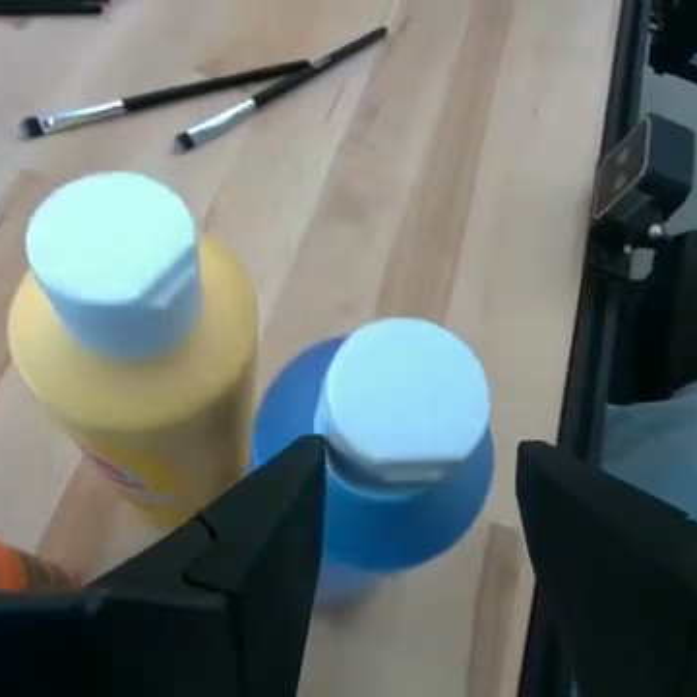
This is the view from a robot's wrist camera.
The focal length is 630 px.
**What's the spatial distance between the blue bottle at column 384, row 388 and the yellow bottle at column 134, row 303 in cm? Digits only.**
4.4

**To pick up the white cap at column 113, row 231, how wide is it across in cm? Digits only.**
2.6

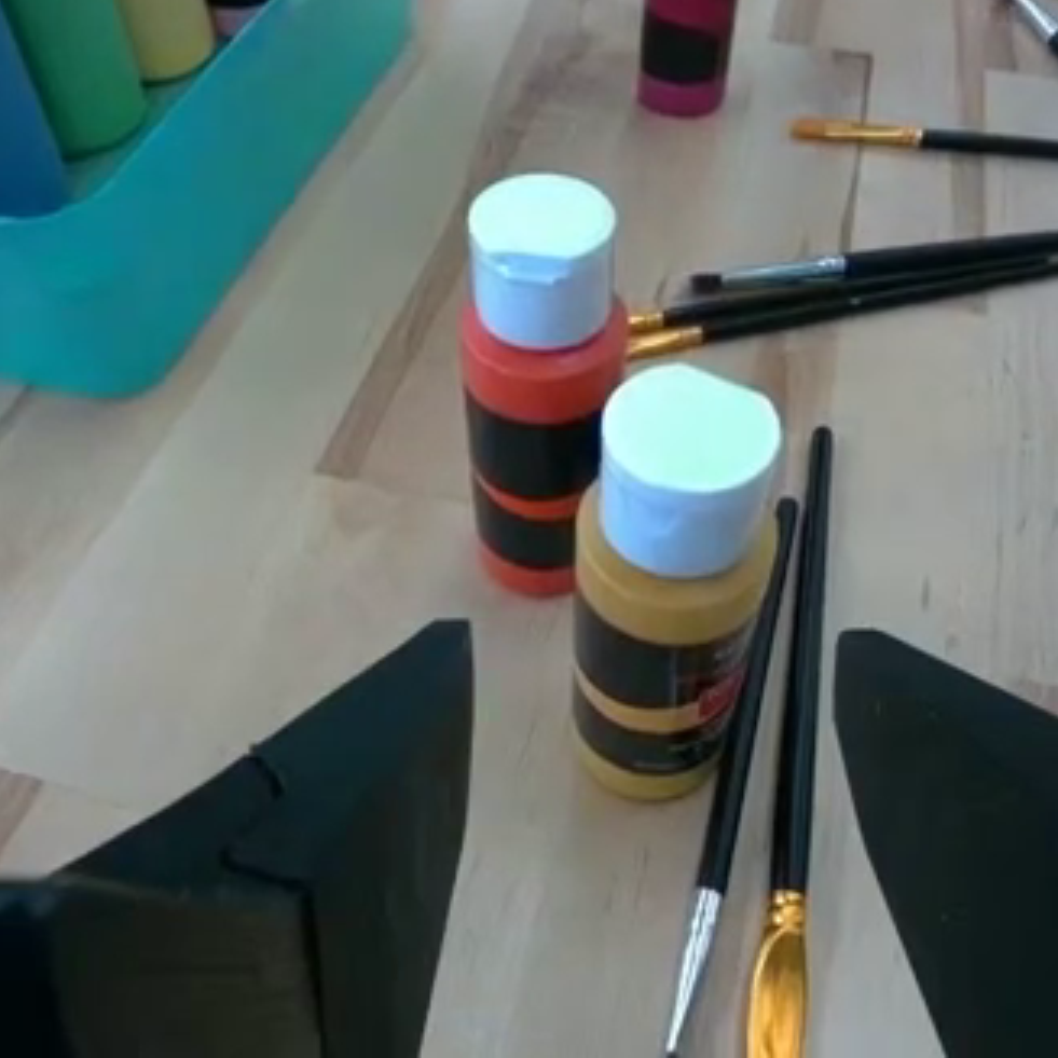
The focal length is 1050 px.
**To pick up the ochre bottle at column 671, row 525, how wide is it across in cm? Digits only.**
3.2

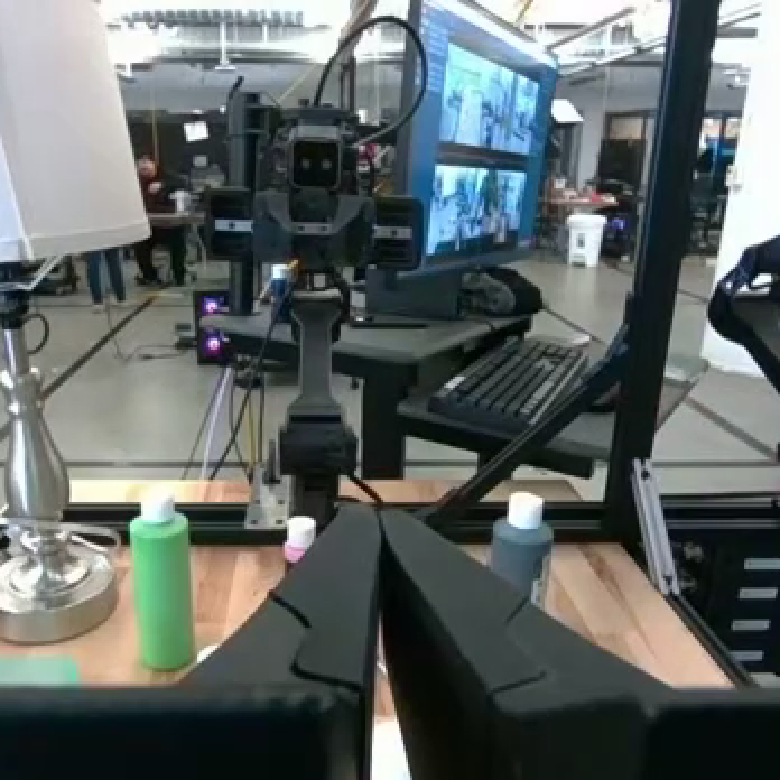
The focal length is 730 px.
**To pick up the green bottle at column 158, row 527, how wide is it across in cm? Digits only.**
4.2

